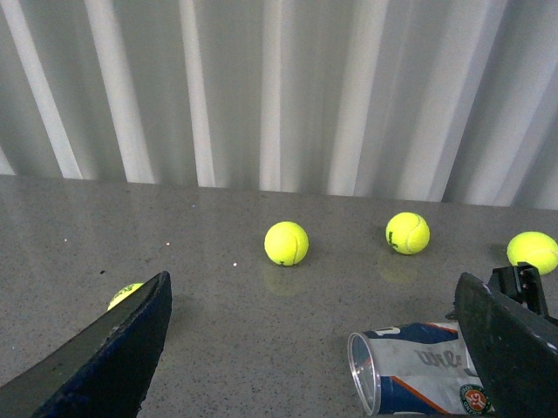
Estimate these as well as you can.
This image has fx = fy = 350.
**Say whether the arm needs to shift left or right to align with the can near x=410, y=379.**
right

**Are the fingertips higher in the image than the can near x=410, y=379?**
yes

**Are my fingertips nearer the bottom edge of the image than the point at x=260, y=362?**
no

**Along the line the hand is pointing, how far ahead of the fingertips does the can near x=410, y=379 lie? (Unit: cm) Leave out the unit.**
11

